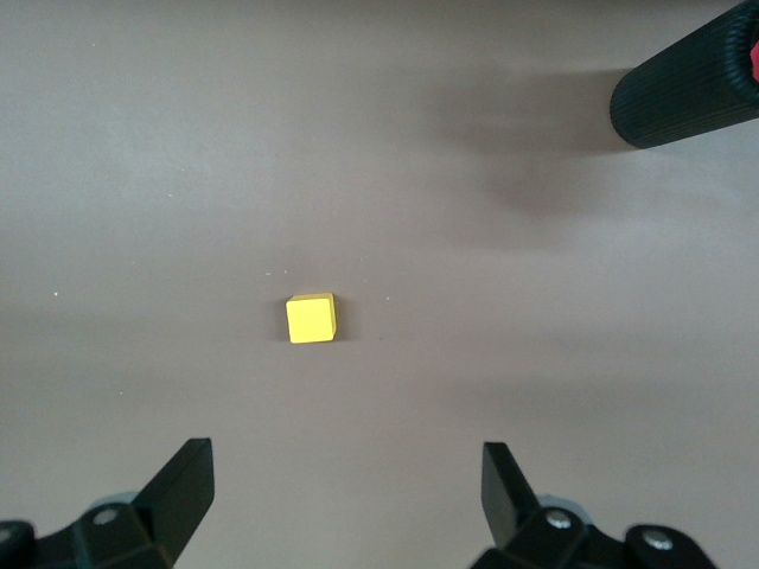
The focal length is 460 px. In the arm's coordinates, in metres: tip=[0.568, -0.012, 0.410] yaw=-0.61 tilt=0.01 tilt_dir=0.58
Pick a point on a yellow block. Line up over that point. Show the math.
Yellow block: at (312, 320)
Going straight down, the gripper lands at: (368, 300)
Gap right in the picture ≈ -0.064 m
Gap up in the picture ≈ -0.015 m
Picture right, in the arm's axes = (cos(yaw), sin(yaw)) = (cos(-0.61), sin(-0.61)) = (0.820, -0.573)
Picture up, in the arm's axes = (-sin(yaw), cos(yaw)) = (0.573, 0.820)
Move = gap right · picture right + gap up · picture up = -0.064 · (0.820, -0.573) + (-0.015) · (0.573, 0.820) = (-0.061, 0.024) m
Goal = tip + move = (0.568, -0.012) + (-0.061, 0.024) = (0.507, 0.012) m
Distance to move = √((-0.061)² + 0.024²) = 0.066 m
Lined up before moving (within 0.02 m)? 0.066 ≥ 0.02, so no
